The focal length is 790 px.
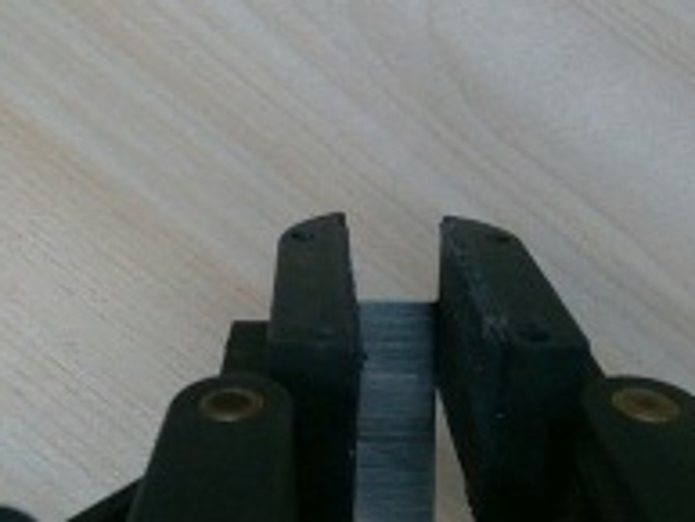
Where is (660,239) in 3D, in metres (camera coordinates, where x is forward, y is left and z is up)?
(0.143, -0.056, 0.004)

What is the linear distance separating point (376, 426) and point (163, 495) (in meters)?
0.040

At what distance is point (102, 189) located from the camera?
14.2cm

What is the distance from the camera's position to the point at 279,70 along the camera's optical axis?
143 mm

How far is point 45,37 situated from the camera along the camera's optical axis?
0.144 metres

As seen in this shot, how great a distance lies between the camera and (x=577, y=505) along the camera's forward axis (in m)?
0.075

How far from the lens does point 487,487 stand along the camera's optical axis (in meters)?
0.079

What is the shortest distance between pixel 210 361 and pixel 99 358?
0.066 feet

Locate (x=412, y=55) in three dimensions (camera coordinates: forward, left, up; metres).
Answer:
(0.144, -0.012, 0.038)

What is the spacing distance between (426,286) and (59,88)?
7.7 cm

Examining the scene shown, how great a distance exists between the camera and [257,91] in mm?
143

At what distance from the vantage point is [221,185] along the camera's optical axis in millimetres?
142

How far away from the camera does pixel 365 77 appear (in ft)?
0.471

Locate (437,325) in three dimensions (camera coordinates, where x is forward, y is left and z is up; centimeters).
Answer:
(10.0, -1.1, -0.8)

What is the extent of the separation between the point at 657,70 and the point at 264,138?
0.241ft

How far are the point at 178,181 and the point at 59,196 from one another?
2.2cm

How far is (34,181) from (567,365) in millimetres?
106

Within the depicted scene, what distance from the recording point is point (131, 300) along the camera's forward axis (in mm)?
140
